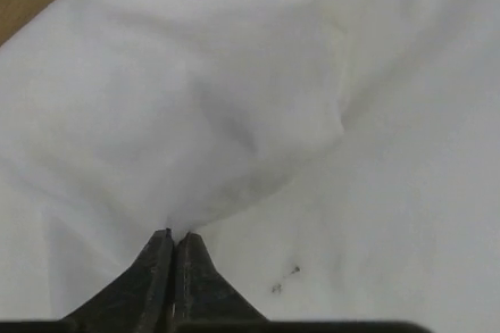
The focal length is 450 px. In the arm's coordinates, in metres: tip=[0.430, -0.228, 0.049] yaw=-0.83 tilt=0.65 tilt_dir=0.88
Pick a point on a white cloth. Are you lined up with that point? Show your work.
White cloth: pixel (168, 93)
Spot straight below the gripper: (186, 221)
Offset right in the image ≈ -0.004 m
Offset up in the image ≈ 0.047 m
Image right, in the arm's axes = (cos(yaw), sin(yaw)) = (cos(-0.83), sin(-0.83)) = (0.675, -0.738)
Image up, in the arm's axes = (-sin(yaw), cos(yaw)) = (0.738, 0.675)
Move = offset right × image right + offset up × image up = -0.004 × (0.675, -0.738) + 0.047 × (0.738, 0.675) = (0.032, 0.035) m
New position = tip + move = (0.430, -0.228) + (0.032, 0.035) = (0.462, -0.193) m
Length of the move = √(0.032² + 0.035²) = 0.047 m
Lined up (within 0.02 m)? 0.047 ≥ 0.02, so no
